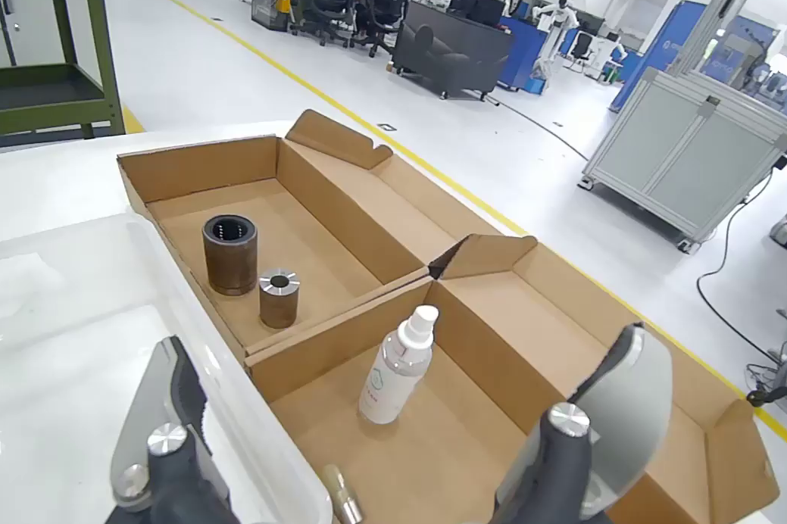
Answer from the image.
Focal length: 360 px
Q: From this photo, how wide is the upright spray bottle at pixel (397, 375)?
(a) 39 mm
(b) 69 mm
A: a
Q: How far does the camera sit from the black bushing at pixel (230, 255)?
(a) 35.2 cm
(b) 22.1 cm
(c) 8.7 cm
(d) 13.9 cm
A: a
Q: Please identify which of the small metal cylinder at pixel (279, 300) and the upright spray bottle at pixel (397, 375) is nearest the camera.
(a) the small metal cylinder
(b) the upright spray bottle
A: b
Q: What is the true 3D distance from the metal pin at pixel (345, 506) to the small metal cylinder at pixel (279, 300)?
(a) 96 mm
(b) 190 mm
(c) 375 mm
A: b
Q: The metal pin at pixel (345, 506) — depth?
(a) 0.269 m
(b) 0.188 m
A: a
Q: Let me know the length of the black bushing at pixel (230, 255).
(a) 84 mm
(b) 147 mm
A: a
